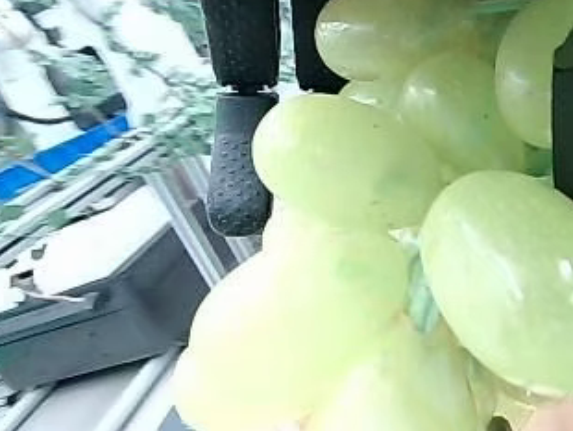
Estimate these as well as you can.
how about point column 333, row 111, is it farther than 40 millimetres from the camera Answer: yes
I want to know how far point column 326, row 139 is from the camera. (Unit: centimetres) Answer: 8.8
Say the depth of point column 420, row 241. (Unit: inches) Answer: 3.2
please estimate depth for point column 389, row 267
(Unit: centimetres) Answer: 8.5
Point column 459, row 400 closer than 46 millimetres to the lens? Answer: no
